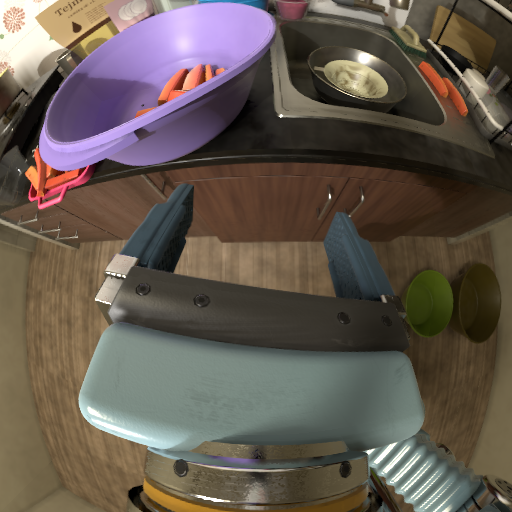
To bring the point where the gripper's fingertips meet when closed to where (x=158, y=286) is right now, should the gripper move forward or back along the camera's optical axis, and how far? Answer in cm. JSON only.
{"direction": "back", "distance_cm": 8.9}

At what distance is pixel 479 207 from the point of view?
57.0 centimetres

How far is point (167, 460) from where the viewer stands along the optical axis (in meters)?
0.030

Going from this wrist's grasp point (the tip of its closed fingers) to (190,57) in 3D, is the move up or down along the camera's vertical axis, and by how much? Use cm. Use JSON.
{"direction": "up", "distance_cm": 37.4}

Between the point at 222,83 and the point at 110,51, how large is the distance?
34.8 centimetres

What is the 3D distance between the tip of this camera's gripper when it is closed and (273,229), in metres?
0.702

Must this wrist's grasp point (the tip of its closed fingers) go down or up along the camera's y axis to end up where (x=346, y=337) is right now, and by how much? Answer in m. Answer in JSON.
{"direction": "down", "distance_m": 0.052}

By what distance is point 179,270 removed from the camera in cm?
110.9

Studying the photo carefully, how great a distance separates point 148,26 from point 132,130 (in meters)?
0.362

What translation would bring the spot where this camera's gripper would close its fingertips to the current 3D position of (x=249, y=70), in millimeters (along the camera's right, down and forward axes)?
(-12, -168, 34)

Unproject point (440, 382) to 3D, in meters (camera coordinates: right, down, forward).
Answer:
(1.076, 0.738, 0.876)

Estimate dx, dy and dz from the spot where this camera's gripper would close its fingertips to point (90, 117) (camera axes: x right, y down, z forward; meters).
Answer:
(-0.286, -0.207, 0.114)

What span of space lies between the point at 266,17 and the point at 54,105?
0.332 metres

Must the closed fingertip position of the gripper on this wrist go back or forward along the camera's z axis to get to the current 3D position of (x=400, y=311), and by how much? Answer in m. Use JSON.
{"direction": "back", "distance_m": 0.068}

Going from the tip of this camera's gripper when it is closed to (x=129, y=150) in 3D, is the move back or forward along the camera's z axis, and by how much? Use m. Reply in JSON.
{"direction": "forward", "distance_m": 0.054}

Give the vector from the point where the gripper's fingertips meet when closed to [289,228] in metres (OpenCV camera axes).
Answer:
(0.119, -0.074, 0.683)

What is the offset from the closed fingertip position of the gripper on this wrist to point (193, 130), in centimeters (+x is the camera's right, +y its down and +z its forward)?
(-7.5, -11.3, 7.2)

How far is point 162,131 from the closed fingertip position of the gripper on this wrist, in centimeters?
14.3

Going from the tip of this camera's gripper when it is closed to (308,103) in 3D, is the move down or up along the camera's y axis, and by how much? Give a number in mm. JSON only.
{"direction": "up", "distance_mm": 218}

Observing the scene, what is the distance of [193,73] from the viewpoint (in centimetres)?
31.0
